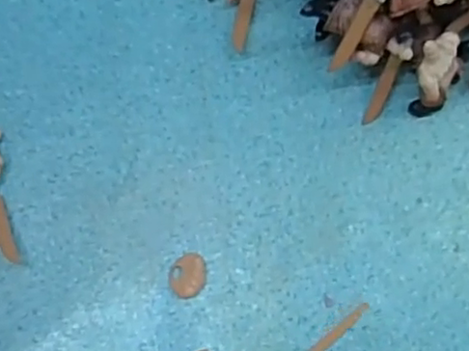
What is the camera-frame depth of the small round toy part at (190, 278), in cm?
36.3
